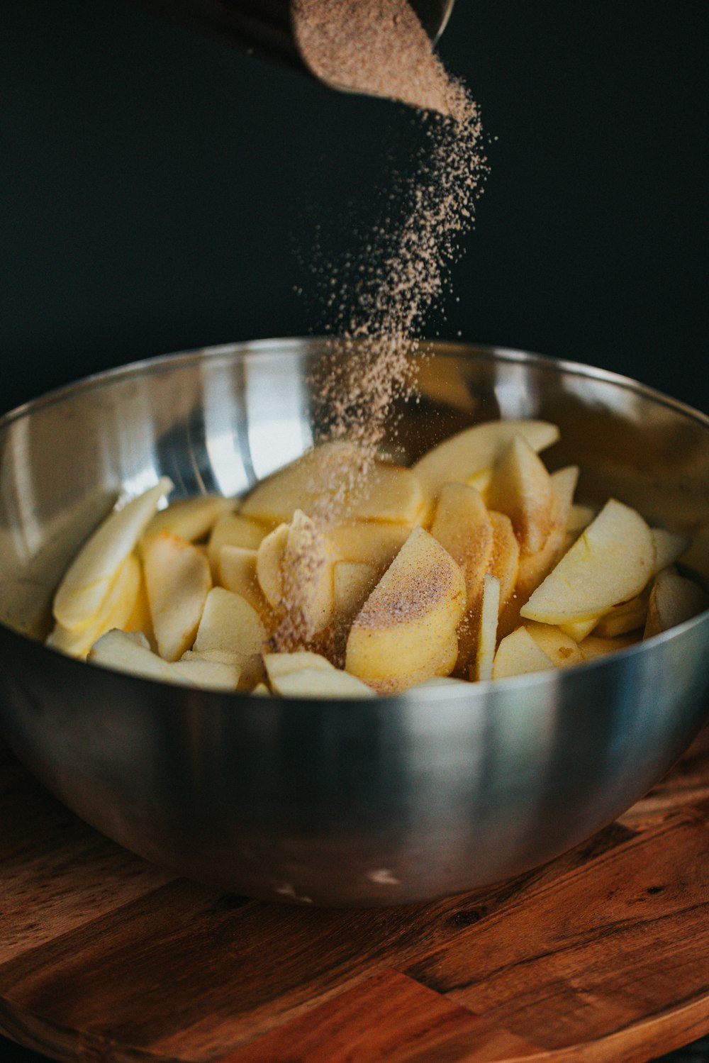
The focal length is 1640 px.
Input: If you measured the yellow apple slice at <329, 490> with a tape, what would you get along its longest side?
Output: 68 millimetres
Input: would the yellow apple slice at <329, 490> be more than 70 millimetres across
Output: No
